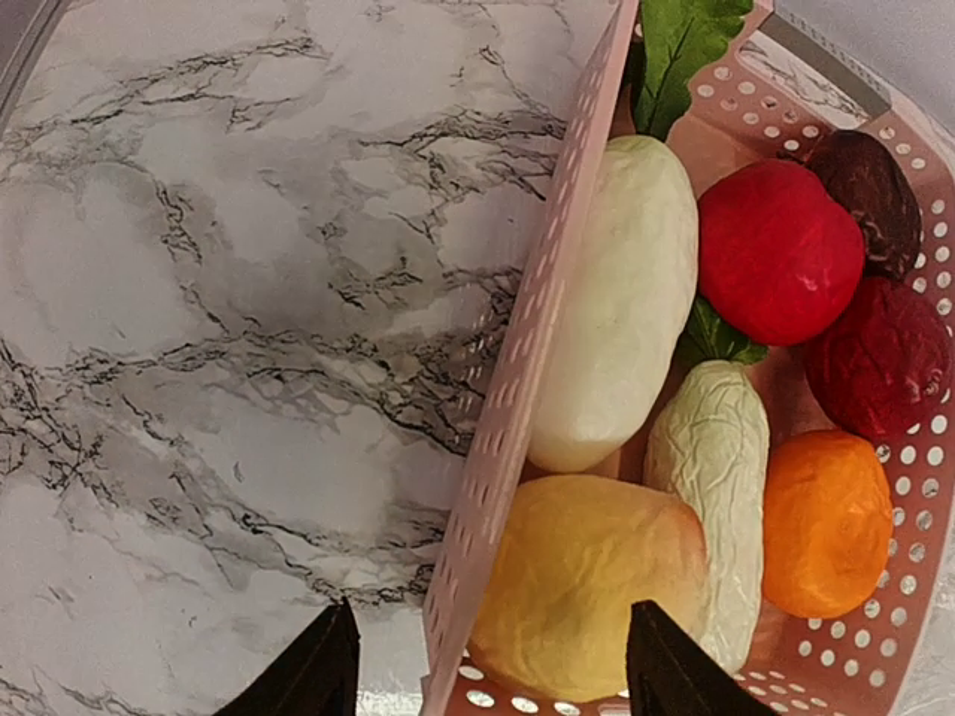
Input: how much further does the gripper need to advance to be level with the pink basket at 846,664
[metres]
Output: around 0.028 metres
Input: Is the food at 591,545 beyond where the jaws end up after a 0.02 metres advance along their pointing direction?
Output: yes
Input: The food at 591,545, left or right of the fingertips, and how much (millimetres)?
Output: right 26 millimetres
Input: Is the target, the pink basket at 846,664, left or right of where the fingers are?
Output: right
